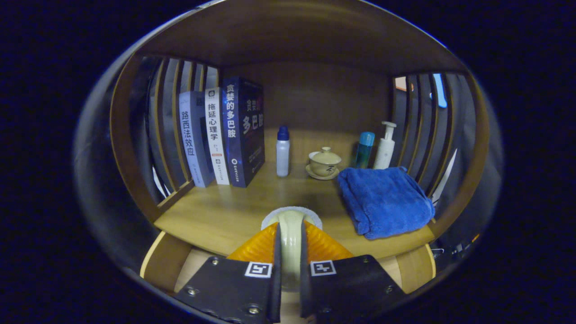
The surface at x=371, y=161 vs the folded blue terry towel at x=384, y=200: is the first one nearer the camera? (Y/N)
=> N.
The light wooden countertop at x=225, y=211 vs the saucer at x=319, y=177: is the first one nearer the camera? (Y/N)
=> Y.
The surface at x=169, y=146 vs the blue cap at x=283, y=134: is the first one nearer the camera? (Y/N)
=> N.
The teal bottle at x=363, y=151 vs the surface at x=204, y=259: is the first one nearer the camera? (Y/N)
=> N.
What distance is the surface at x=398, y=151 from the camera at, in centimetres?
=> 33.0 centimetres.
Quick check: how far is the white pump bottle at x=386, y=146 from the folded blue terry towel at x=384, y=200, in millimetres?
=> 202 millimetres.
